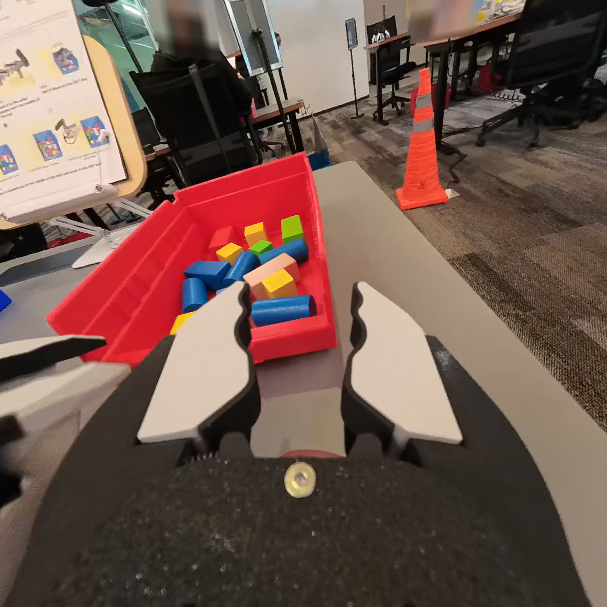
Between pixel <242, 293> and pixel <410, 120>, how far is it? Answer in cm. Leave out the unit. 439.4
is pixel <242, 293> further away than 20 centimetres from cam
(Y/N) N
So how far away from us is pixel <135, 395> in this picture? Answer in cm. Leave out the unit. 6.9
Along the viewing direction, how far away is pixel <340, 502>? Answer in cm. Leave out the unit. 4.6
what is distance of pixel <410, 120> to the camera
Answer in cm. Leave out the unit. 344.2
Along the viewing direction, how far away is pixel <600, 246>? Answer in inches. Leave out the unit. 43.7
